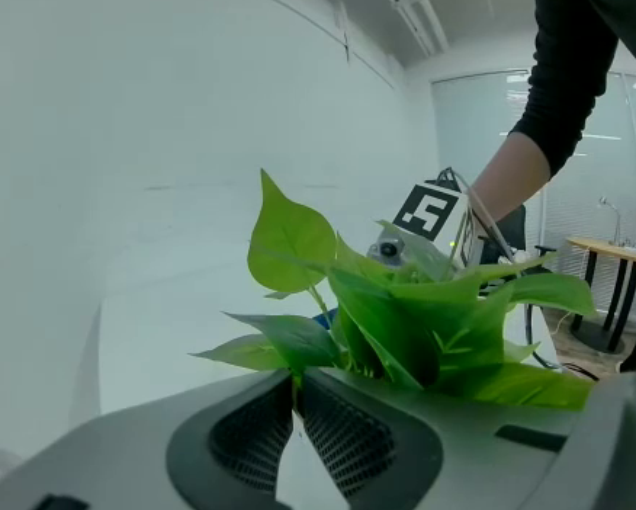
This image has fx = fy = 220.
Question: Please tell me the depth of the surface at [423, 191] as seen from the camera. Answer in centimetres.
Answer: 23.2cm

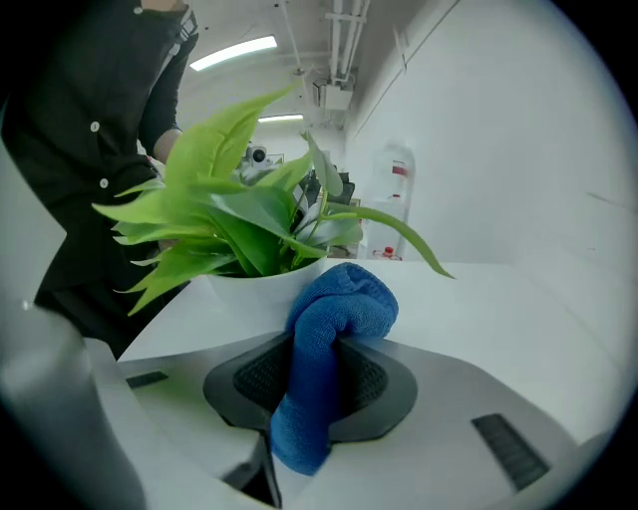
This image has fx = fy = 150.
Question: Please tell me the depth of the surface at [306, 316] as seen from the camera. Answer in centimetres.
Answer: 8.6cm

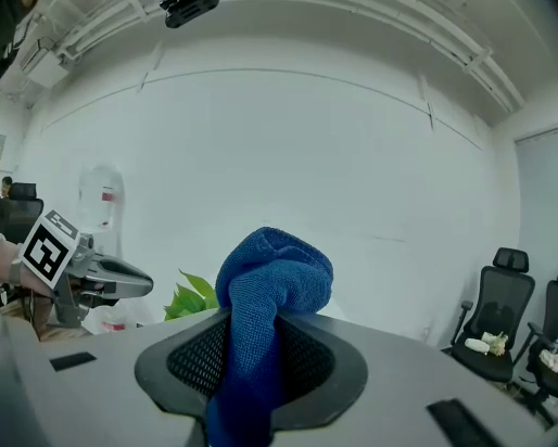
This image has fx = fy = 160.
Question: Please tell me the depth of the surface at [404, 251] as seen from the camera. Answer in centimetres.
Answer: 93.5cm

